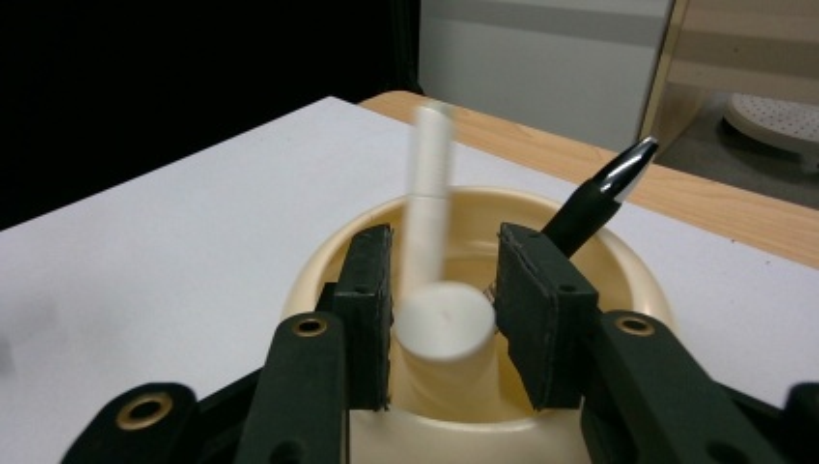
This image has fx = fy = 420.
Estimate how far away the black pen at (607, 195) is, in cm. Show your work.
Real size ≈ 1.0 cm
Edge pixels: (590, 178), (619, 207)
Size in the image = √((619 - 590)² + (207 - 178)²) = 41 px
Distance = focal length × real size / size in the image = 420 × 1.0 / 41 = 10.2 cm
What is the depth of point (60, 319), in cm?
24.8
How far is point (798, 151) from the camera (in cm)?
129.5
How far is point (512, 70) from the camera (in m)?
1.428
